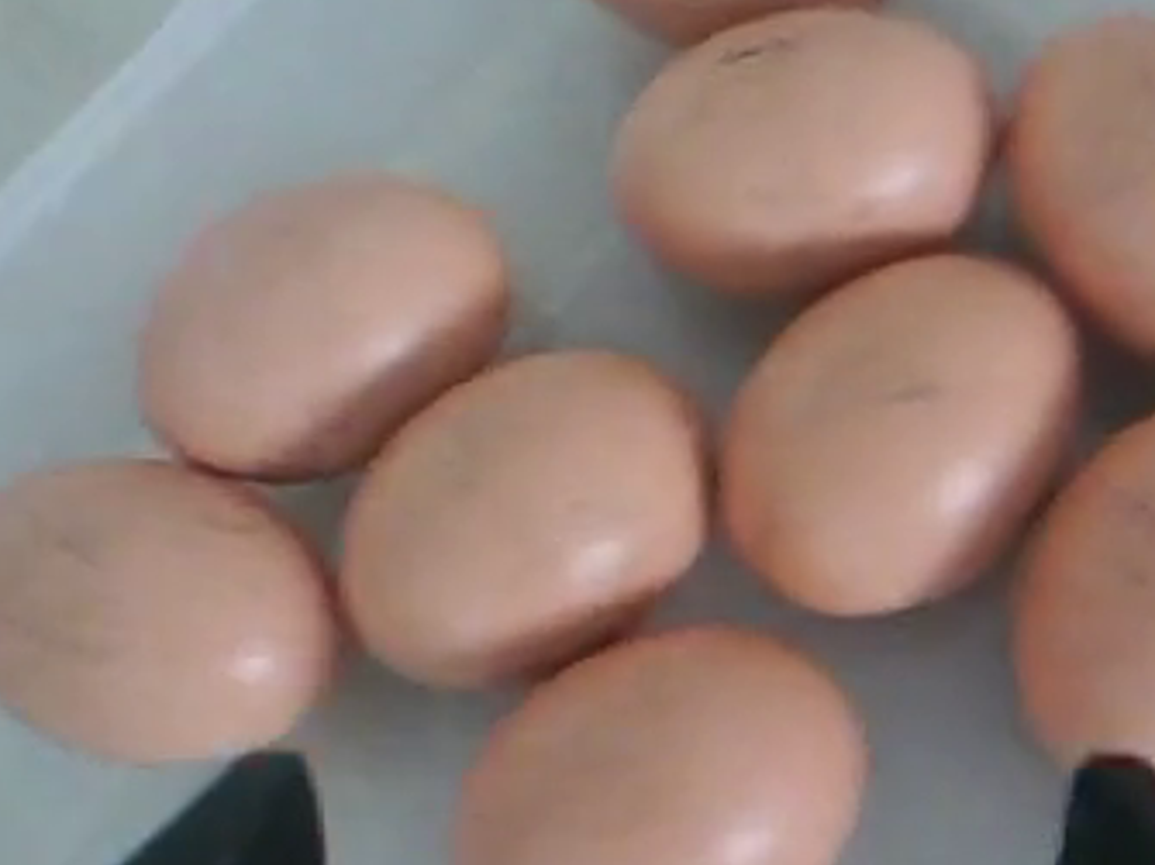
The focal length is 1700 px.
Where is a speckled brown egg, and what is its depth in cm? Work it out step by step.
Position in the image: (139, 611)
Opposite edges: (141, 463), (141, 759)
Size in the image = 759 - 463 = 296 px
True size: about 4.1 cm
Distance from the camera = focal length * true size / size in the image = 1700 * 4.1 / 296 = 23.5 cm
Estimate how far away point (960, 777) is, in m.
0.253
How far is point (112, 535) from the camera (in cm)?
23.2
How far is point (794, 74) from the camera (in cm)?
23.9
